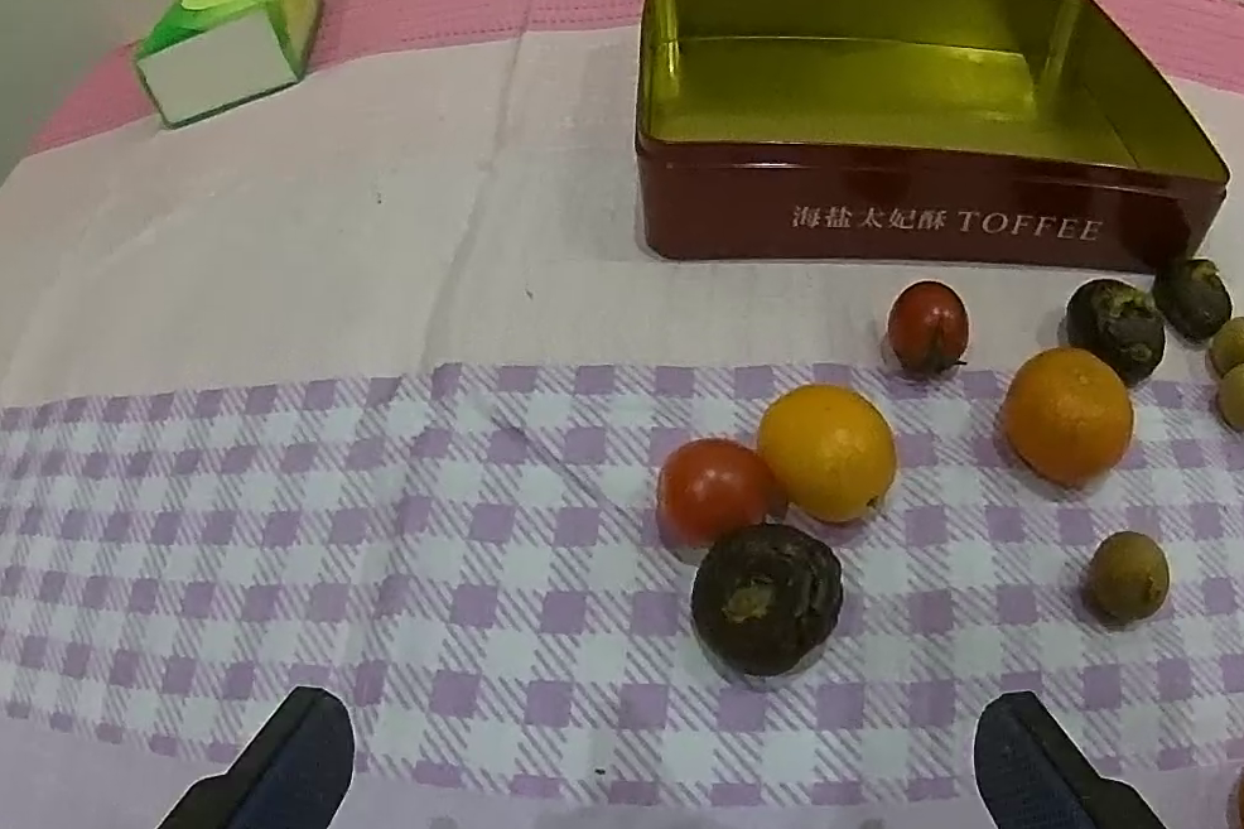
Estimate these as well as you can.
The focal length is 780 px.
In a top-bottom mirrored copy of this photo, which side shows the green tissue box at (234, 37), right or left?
left

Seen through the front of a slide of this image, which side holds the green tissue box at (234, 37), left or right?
left

